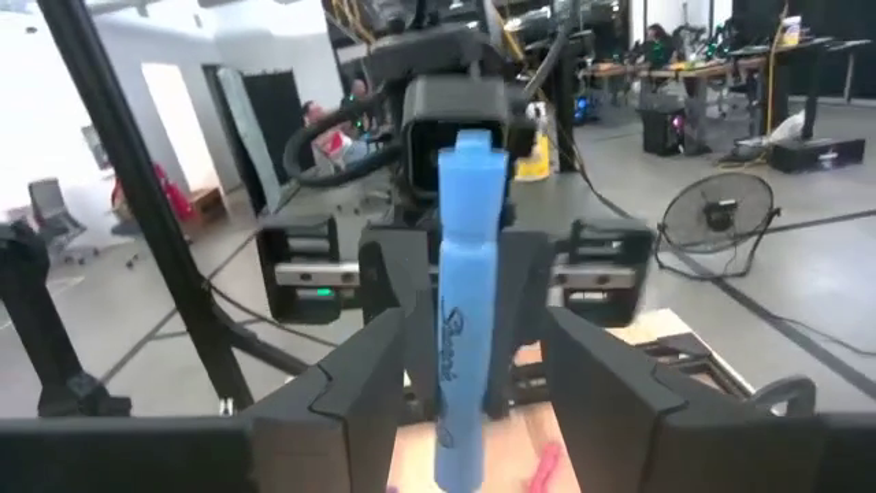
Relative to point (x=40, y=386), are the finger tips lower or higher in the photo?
Higher.
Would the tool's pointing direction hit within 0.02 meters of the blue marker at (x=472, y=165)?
No.
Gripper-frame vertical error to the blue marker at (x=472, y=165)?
Up by 0.035 meters.
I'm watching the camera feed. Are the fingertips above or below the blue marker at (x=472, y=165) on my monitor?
Below.
